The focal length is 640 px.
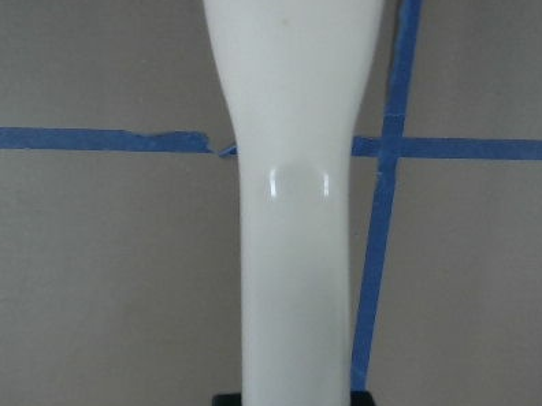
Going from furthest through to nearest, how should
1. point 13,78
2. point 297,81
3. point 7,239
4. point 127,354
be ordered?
point 127,354
point 7,239
point 13,78
point 297,81

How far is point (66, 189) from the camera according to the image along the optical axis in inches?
11.40

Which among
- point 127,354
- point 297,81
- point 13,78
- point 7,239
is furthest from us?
point 127,354

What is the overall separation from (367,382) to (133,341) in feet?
0.418

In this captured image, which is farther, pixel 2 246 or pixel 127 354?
pixel 127 354

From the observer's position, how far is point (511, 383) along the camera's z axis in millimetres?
352

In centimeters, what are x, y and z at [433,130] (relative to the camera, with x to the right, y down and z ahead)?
(7.3, -3.3, 29.0)

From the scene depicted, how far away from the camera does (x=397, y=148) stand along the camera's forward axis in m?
0.292

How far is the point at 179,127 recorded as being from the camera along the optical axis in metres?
0.282

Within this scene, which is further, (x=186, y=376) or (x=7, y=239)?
(x=186, y=376)

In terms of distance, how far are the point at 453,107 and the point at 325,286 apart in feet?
0.584

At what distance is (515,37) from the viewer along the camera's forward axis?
27.5 centimetres

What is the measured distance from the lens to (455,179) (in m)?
0.300

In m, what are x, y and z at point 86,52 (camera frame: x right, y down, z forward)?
(-0.078, -0.064, 0.266)

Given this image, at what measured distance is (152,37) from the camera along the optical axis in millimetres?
265

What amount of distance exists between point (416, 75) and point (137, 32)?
0.121 meters

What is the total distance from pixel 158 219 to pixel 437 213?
133 mm

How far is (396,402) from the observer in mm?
352

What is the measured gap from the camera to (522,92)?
0.936 ft

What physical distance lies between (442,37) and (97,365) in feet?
0.765

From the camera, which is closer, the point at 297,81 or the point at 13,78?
the point at 297,81

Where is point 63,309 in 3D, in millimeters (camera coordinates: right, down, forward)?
(-104, 54, 315)

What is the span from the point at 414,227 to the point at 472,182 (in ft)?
0.112
